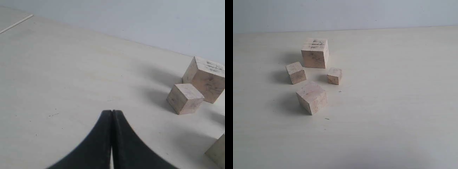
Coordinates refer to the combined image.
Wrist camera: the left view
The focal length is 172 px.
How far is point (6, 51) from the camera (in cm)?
46.2
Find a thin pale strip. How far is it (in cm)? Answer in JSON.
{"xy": [16, 24], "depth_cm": 60.3}
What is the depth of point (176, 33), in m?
0.631
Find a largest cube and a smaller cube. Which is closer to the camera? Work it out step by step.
Largest cube: pixel (205, 78), depth ≈ 40.7 cm
Smaller cube: pixel (184, 98), depth ≈ 35.6 cm
Comparison: 35.6 < 40.7
Closer to the camera: smaller cube
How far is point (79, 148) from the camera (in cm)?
7.1
